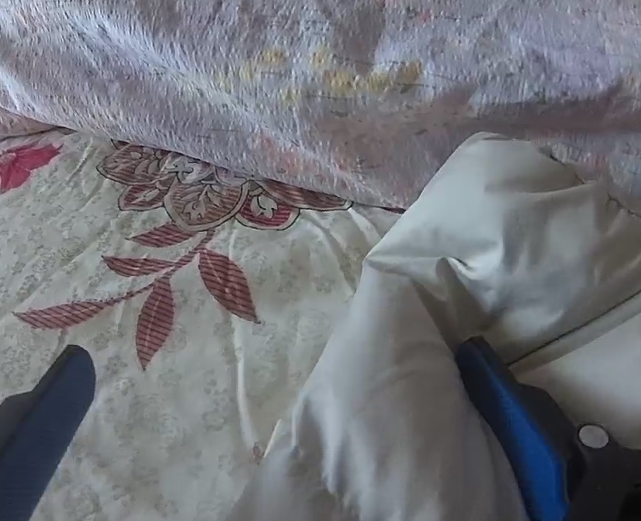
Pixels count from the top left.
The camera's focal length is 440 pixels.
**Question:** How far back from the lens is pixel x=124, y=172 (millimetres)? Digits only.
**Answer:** 211

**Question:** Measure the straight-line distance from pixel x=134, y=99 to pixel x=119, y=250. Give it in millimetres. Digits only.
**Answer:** 73

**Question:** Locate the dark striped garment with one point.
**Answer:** Not in the image

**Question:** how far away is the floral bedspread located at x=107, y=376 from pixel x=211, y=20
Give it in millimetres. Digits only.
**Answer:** 146

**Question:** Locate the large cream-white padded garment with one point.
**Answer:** x=419, y=305

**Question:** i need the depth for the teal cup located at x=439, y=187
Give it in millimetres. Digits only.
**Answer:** Teal cup not found

